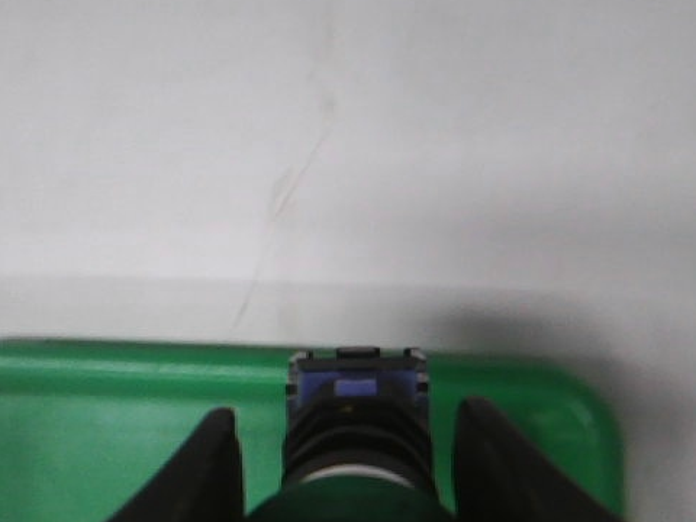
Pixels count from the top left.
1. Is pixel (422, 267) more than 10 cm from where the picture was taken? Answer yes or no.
yes
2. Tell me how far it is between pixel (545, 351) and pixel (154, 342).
Roughly 14.6 cm in a straight line.
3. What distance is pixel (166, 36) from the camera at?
Its depth is about 27.4 cm.
